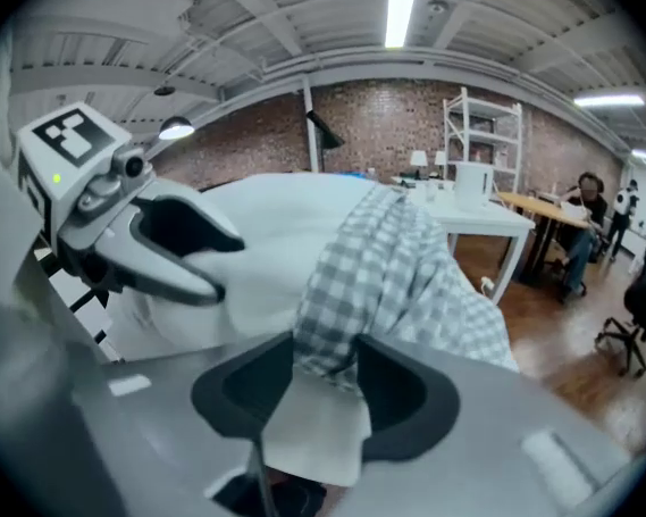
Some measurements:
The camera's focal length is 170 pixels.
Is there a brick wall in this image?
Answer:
yes
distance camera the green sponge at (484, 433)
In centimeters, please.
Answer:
This image doesn't seem to have a green sponge in it.
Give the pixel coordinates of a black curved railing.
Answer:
I don't see the black curved railing anywhere in the frame.
